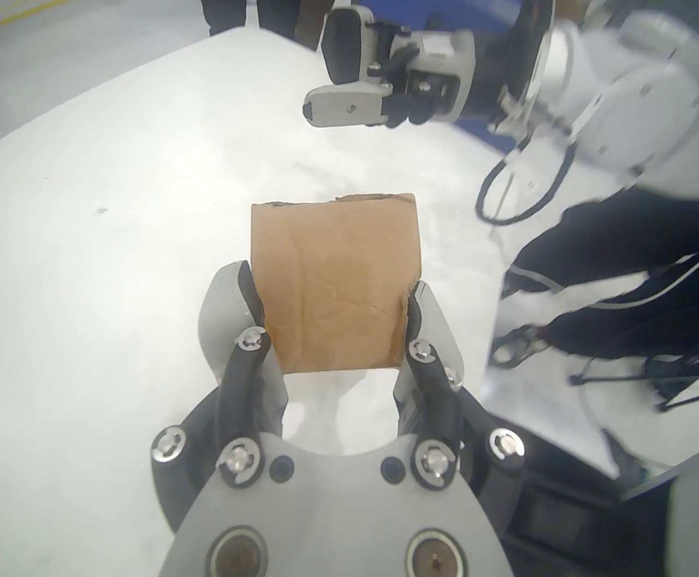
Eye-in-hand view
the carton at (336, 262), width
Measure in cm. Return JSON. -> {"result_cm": 7.7}
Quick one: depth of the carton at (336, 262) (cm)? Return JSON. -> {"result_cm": 12.2}
